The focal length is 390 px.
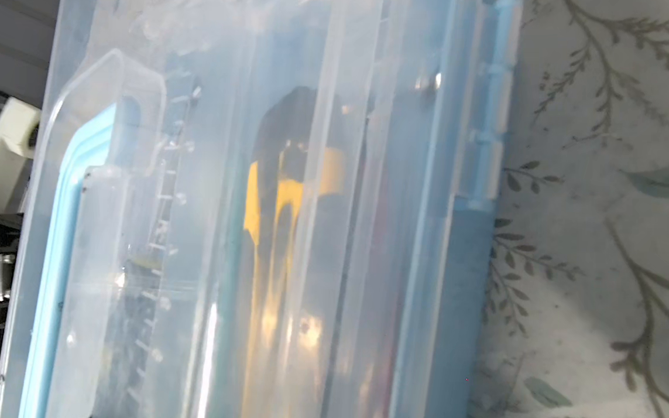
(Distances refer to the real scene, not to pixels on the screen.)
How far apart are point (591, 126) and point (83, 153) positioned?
7.91 inches

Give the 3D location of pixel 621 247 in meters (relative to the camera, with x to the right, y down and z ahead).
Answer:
(0.089, 0.012, 0.147)

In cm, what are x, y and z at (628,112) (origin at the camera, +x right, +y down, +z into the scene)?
(9.3, -2.9, 15.2)

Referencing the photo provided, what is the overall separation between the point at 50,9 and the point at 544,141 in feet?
1.870

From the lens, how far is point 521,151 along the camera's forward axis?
0.166 meters

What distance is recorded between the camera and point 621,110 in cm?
15.3

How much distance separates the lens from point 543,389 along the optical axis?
0.151 meters

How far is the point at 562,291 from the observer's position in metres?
0.153

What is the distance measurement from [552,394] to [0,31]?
631mm

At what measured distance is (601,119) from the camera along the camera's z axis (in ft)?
0.510

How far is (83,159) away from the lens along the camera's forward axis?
161mm

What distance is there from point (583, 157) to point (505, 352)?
0.070 meters

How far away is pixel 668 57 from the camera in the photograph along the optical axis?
149 millimetres

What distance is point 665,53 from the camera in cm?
15.0

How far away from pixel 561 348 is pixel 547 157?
6.3 cm

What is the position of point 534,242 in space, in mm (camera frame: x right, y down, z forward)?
(70, 12, 160)

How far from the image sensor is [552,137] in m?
0.162
